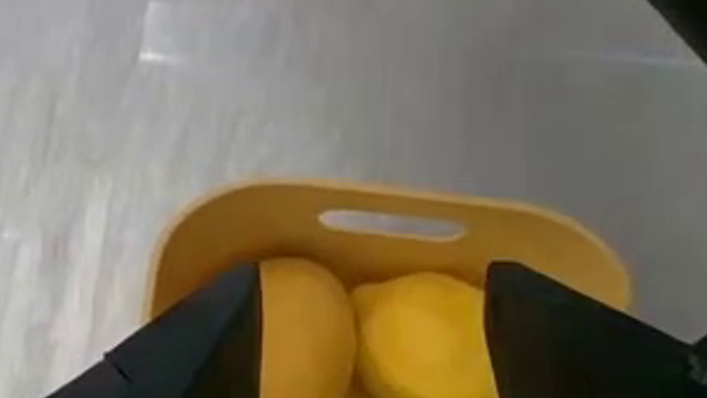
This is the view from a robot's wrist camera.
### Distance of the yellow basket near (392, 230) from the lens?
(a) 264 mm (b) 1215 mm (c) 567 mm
(a)

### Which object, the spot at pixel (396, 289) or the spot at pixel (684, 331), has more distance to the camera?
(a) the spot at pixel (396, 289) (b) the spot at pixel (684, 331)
(b)

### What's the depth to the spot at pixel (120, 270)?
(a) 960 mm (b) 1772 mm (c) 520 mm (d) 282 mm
(d)

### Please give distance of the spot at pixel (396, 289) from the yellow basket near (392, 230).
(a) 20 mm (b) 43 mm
(a)

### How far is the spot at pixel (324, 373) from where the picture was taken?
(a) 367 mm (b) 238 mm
(b)

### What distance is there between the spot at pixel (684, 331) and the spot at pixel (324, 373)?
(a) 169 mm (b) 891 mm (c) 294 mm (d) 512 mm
(a)

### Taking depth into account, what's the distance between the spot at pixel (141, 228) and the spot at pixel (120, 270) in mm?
18 mm

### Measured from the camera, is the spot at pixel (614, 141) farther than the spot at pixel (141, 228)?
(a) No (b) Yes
(b)

